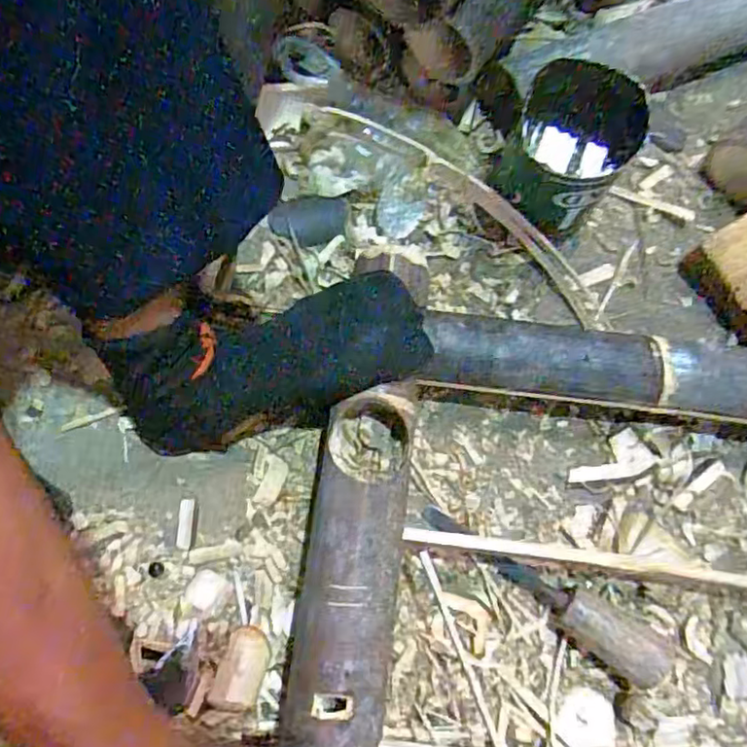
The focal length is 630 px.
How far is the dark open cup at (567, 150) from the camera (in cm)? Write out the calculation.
Edges: (620, 71), (514, 207)
Physical size: about 15.0 cm
Size in the image = sqrt((620 - 514)^2 + (207 - 71)^2) = 172 px
Distance from the camera = focal length * physical size / size in the image = 630 * 15.0 / 172 = 54.9 cm
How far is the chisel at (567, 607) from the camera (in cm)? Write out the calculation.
Edges: (429, 506), (662, 680)
Physical size: about 22.4 cm
Size in the image = sqrt((662 - 429)^2 + (680 - 506)^2) = 291 px
Distance from the camera = focal length * physical size / size in the image = 630 * 22.4 / 291 = 48.5 cm
